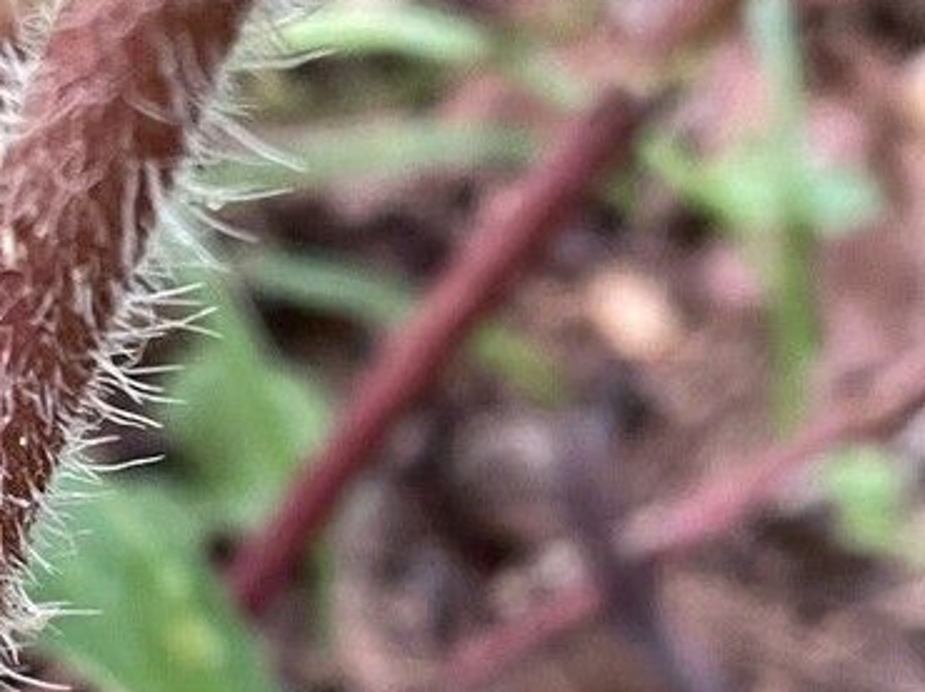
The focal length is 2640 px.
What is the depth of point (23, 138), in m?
0.115
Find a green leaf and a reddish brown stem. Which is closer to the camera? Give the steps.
Green leaf: pixel (98, 583), depth ≈ 17.7 cm
Reddish brown stem: pixel (433, 338), depth ≈ 20.6 cm
Depths: 17.7 < 20.6
Closer: green leaf
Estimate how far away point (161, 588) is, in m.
0.183
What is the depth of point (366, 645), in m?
0.234
